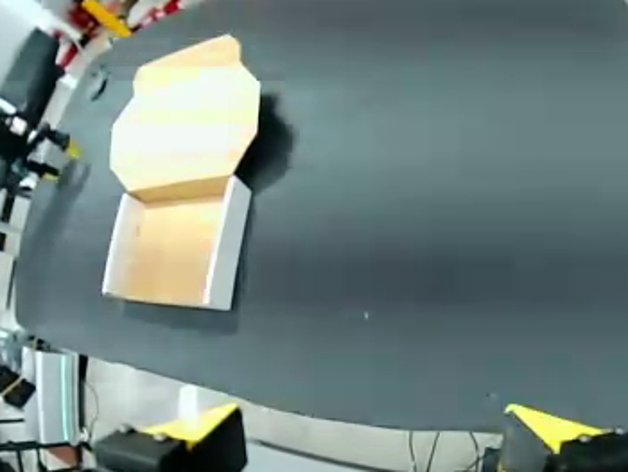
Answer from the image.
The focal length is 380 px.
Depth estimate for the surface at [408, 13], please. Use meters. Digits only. 0.443
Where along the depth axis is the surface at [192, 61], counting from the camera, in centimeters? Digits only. 43.0
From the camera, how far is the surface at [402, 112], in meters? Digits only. 0.397
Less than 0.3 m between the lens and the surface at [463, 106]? no
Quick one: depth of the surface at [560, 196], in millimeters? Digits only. 304
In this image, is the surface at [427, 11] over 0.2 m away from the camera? yes
